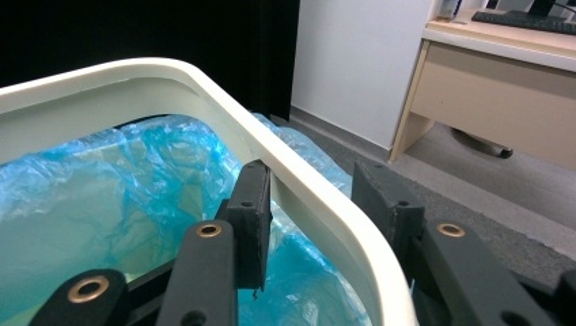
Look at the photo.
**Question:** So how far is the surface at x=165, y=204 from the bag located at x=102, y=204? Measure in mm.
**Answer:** Going straight from the surface at x=165, y=204 to the bag located at x=102, y=204 covers 30 mm.

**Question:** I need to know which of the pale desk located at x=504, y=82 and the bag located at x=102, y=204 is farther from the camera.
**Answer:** Of the pair the pale desk located at x=504, y=82 and the bag located at x=102, y=204, the one farther out is the pale desk.

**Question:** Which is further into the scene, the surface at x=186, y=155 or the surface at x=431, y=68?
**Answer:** Of the two, the surface at x=186, y=155 and the surface at x=431, y=68, the farther is the surface at x=431, y=68.

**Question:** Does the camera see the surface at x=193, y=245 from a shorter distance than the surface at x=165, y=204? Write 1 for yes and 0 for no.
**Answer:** 1

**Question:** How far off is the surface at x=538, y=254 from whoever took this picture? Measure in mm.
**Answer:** The distance from the camera to the surface at x=538, y=254 comes out to 1187 mm.

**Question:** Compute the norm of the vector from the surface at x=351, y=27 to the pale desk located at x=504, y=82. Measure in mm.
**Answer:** distance from the surface at x=351, y=27 to the pale desk located at x=504, y=82 is roughly 713 mm

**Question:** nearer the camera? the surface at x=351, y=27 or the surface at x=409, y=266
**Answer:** Between the surface at x=351, y=27 and the surface at x=409, y=266, the one closer to the camera is the surface at x=409, y=266.

